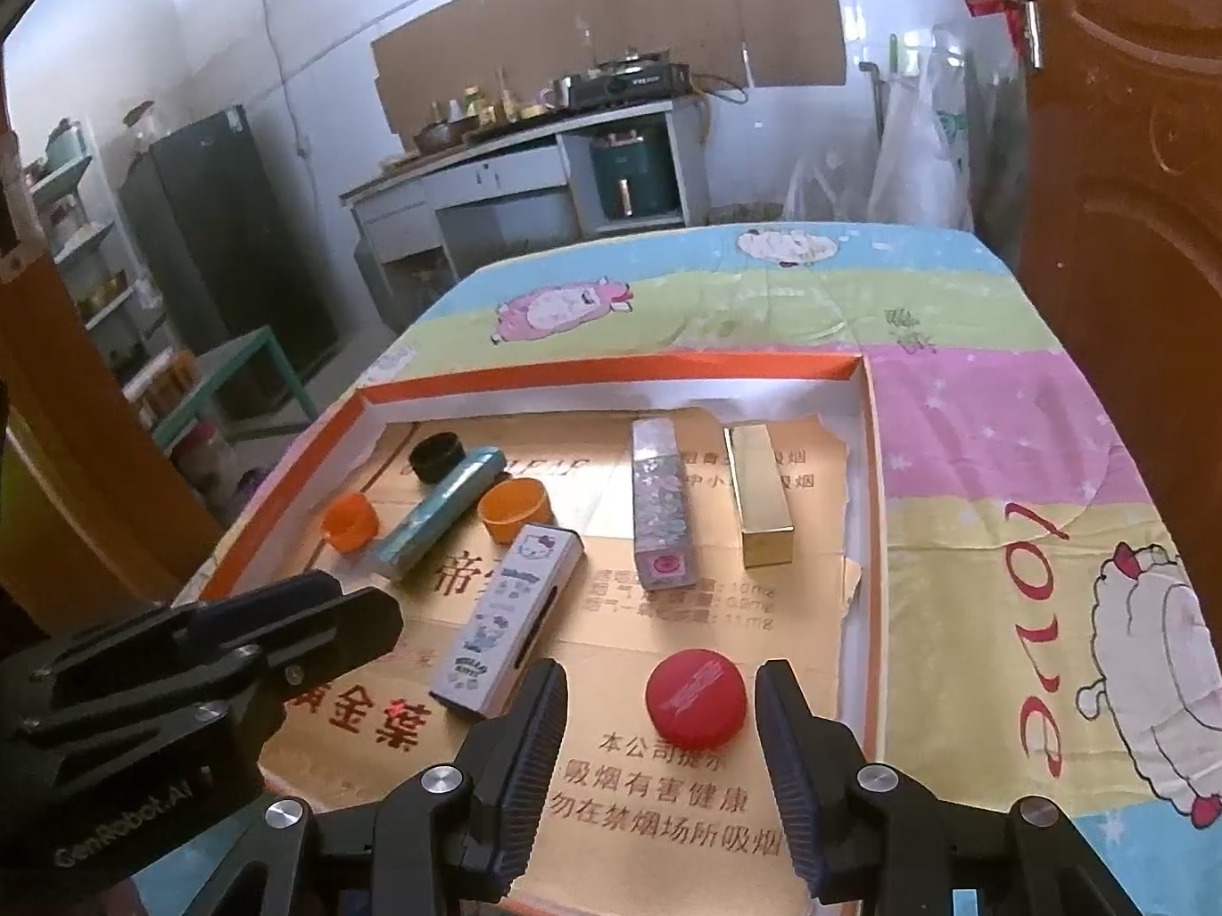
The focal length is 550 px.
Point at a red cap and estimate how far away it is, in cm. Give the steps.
Position in the image: (697, 695)
Edges: (687, 650), (704, 749)
Size in pixels = sqrt((704 - 687)^2 + (749 - 650)^2) = 100 px
Physical size ≈ 3.0 cm
Depth = focal length * physical size / size in pixels = 550 * 3.0 / 100 = 16.5 cm
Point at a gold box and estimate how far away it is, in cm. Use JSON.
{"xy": [763, 499], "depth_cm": 19.4}
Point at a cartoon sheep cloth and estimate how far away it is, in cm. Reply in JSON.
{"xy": [1032, 473], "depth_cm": 20.5}
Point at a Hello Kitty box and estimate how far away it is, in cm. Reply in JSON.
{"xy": [510, 624], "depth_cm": 18.2}
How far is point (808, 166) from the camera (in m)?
0.993
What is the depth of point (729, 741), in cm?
15.6
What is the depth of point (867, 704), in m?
0.135
